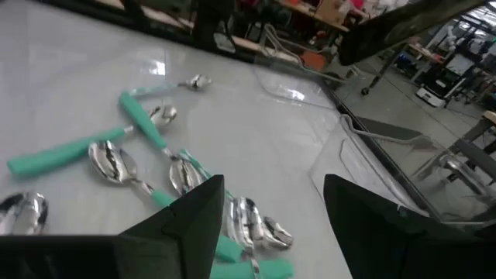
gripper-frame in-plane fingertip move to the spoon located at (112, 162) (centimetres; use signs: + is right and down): [-15.3, 5.7]
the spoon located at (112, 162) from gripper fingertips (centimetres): 21.4
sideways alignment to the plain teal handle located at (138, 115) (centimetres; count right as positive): -15.6
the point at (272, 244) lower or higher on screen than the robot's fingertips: lower
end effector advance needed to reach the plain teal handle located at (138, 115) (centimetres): 22.2
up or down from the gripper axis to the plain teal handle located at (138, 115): down
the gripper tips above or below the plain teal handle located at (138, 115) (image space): below
